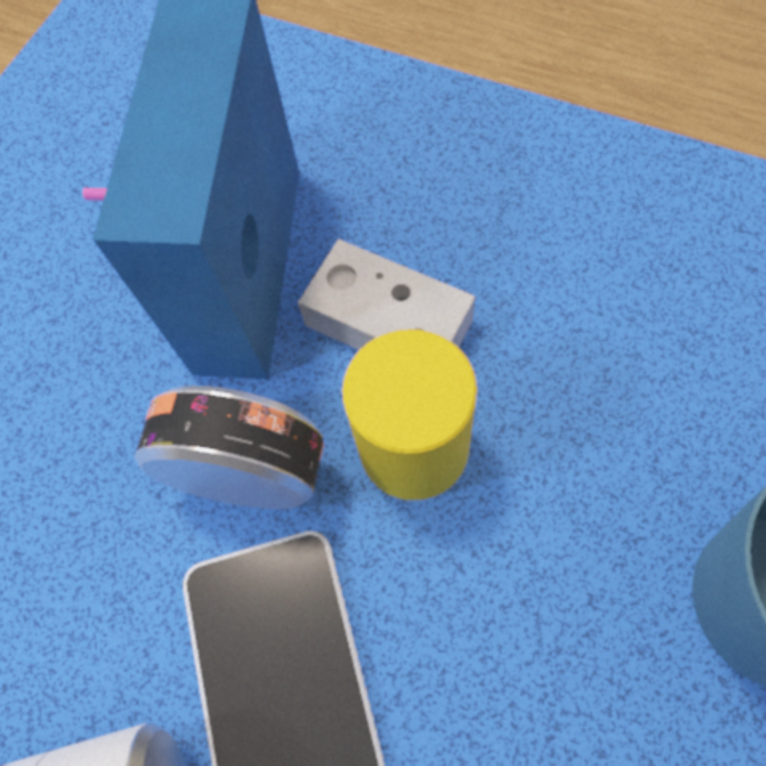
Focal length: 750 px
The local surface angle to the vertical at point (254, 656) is 90 deg.
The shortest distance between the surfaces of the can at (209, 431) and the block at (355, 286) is 2.5 inches.
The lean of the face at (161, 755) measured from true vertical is 0 deg.
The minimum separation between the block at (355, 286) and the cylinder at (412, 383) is 0.4 inches.
